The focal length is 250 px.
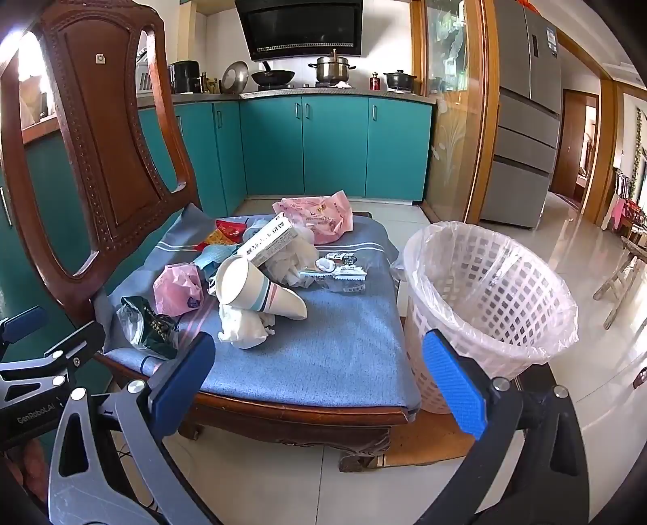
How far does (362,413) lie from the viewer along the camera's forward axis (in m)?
0.189

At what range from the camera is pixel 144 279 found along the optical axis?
34.8 cm

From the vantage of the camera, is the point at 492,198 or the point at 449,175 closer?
the point at 449,175

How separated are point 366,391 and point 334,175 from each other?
61.64 inches

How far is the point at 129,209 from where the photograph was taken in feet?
1.029

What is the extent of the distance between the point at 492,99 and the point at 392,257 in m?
1.168

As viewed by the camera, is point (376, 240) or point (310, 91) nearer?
point (376, 240)

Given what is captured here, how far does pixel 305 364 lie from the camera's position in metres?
0.231

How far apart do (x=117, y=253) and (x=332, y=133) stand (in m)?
1.455

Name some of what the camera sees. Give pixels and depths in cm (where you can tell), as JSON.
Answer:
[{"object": "crushed paper cup", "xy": [255, 289], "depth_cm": 22.9}, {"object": "dark foil wrapper", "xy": [148, 323], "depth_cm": 20.1}, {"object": "white lined basket", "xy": [489, 299], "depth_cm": 39.0}, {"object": "grey fridge", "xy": [526, 113]}, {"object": "white tissue wad", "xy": [245, 327], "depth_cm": 23.0}, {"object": "blue-white carton", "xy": [269, 238], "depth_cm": 29.0}]

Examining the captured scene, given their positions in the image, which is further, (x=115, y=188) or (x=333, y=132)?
(x=333, y=132)

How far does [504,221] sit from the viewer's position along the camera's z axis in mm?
1460

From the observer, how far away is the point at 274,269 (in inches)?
12.23

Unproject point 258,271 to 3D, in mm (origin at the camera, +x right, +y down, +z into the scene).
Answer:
(-60, 9, 236)

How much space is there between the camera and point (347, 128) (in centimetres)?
140.6

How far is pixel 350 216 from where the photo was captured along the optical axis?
0.440 metres

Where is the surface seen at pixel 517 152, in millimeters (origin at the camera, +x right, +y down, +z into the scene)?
(1328, -743, 1153)

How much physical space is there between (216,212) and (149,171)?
0.977m
